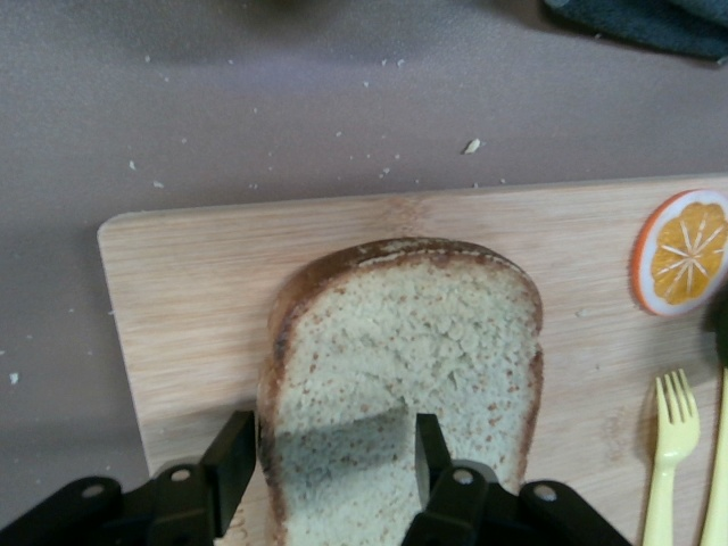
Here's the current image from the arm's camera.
<question>To get the yellow fork located at (672, 455) farther from the gripper, should someone slide it right or left in the camera image?</question>
<answer>right</answer>
<question>If the hand sits mid-frame, which side of it, right or left, has less room to spare because of the orange slice located at (681, 250)?</question>
<answer>right</answer>
<question>What sign is the orange slice located at (681, 250)'s horizontal offset from centre if leftward counts as positive, negative or positive?</question>
<answer>negative</answer>
